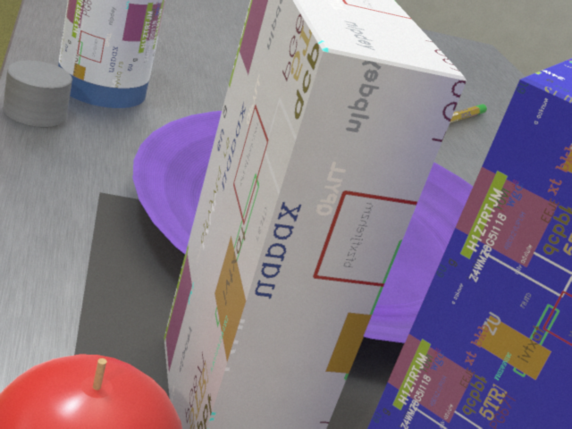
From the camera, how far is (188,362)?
31.2 cm

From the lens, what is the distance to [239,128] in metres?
0.28

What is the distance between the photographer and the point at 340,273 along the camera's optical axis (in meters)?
0.24

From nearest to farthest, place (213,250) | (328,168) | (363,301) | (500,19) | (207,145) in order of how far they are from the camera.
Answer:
1. (328,168)
2. (363,301)
3. (213,250)
4. (207,145)
5. (500,19)

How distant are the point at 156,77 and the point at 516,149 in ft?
1.52

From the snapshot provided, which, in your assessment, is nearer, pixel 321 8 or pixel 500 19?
pixel 321 8

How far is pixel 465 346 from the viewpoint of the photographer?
0.22m

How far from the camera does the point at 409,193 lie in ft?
0.77

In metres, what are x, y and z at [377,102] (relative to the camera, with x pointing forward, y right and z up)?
(0.218, 0.024, 0.029)

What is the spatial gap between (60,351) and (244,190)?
0.428 feet

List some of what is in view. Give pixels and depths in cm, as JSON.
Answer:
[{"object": "cylinder", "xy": [37, 93], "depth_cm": 49.5}]

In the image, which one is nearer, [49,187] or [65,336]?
[65,336]

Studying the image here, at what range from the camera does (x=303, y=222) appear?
23.4 centimetres

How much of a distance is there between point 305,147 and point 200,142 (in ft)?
0.98

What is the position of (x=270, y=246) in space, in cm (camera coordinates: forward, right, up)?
(23.6, -0.4, -0.9)

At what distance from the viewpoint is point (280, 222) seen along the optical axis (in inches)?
9.14

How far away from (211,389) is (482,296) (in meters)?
0.10

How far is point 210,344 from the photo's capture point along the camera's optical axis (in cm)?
28.1
